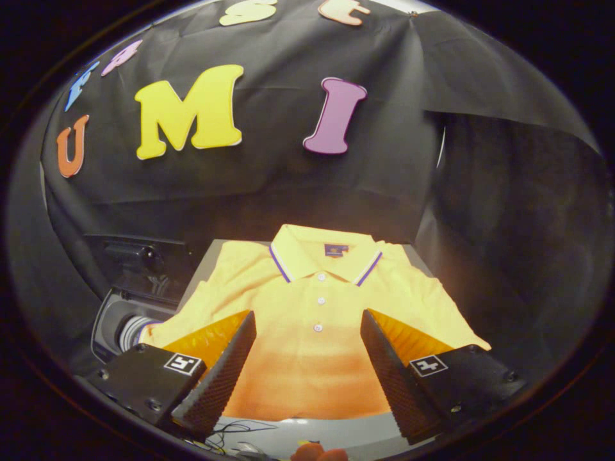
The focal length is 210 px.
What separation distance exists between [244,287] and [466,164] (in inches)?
23.96

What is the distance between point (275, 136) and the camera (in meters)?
0.525

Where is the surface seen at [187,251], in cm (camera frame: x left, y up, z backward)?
(23.1, -4.6, -34.6)

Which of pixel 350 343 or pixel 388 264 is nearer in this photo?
pixel 350 343

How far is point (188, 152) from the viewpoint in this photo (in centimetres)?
50.3

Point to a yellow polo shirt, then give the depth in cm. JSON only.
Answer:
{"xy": [314, 320], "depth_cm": 18.7}

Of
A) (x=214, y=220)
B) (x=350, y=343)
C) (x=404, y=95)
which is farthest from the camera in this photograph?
(x=214, y=220)

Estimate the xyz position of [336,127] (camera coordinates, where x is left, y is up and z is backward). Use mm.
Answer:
(-82, 345, -524)

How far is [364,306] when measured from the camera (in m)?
0.204

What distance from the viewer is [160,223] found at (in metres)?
0.614

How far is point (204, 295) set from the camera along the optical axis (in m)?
0.205

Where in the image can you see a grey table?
[339,432]

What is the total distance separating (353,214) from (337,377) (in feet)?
1.951

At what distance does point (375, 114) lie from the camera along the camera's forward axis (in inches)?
19.38

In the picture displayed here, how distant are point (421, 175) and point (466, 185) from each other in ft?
0.560

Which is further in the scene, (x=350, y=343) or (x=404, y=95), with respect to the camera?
(x=404, y=95)

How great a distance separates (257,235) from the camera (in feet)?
2.272

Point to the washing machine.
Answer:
[118, 320]

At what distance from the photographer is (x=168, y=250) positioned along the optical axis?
33.5 centimetres

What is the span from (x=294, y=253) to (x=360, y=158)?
0.452 m
